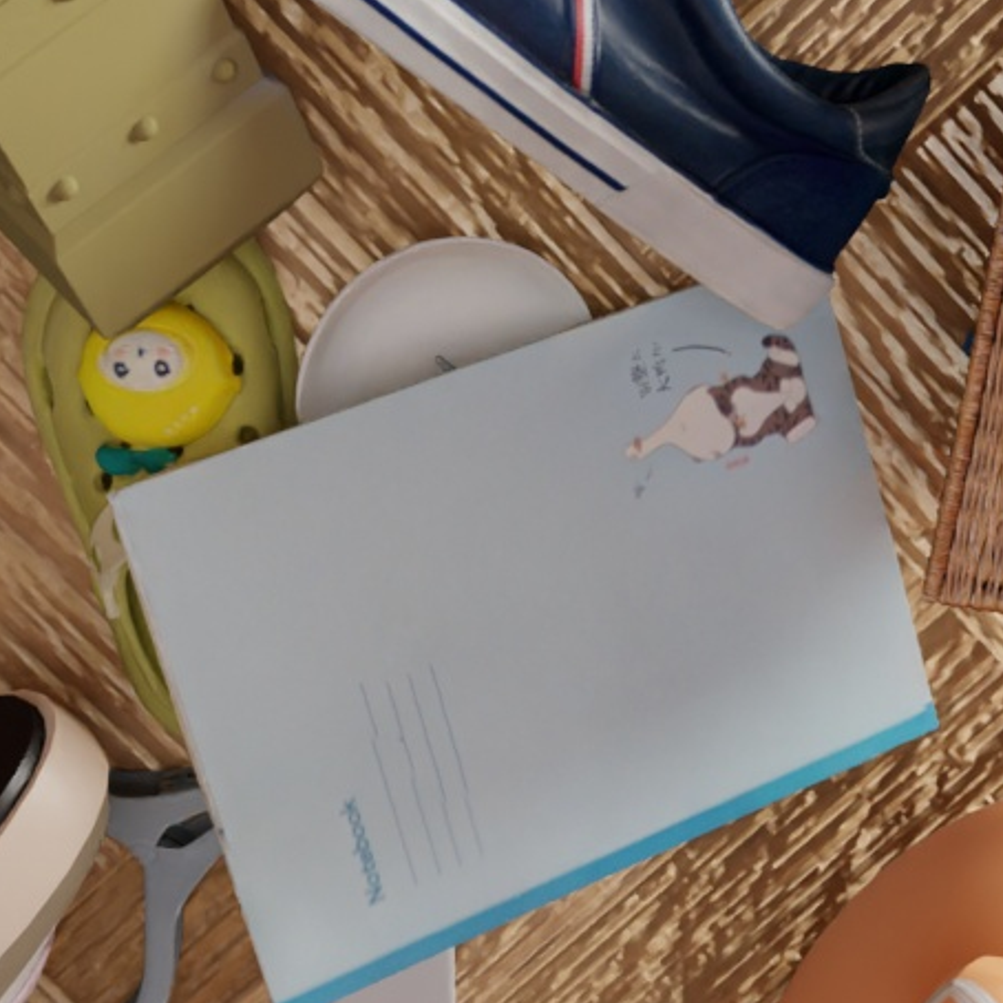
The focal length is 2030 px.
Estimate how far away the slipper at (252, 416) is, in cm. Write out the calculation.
Opposite edges: (89, 326), (165, 731)
Real size across the view ≈ 13.5 cm
Size in pixels = sqrt((165 - 89)^2 + (731 - 326)^2) = 412 px
Depth = focal length * real size / size in pixels = 2030 * 13.5 / 412 = 66.5 cm
